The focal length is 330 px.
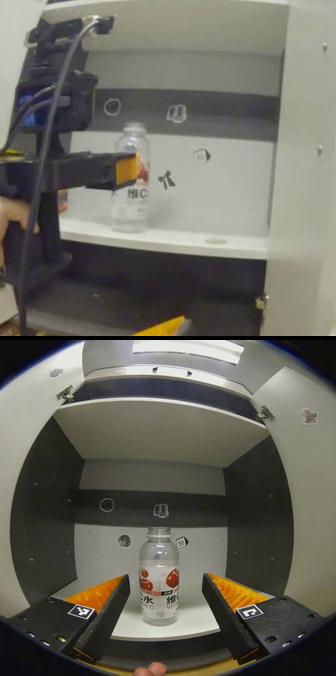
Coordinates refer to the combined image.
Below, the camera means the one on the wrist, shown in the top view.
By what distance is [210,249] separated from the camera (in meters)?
0.471

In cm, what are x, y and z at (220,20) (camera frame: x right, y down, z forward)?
(7.4, -30.3, 52.9)

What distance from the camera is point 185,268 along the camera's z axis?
779 millimetres

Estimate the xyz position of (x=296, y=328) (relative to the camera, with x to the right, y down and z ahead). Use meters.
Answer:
(0.109, 0.167, 0.245)

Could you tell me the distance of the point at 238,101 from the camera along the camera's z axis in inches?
28.24

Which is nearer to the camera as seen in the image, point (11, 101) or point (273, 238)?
point (273, 238)

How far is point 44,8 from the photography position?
51.8cm

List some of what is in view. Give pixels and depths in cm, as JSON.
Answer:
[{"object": "bottle", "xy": [132, 211], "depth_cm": 55.2}]

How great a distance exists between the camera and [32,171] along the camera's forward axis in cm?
20.6

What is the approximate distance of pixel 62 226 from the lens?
0.590 m

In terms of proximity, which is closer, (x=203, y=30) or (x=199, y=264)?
(x=203, y=30)

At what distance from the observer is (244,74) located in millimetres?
711

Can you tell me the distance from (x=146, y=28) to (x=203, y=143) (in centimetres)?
32.0

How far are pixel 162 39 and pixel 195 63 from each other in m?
0.120

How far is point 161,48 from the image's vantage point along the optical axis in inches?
28.58

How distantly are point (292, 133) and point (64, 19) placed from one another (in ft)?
1.652

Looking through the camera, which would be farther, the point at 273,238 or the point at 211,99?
the point at 211,99

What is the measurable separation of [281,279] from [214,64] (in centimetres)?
57.7
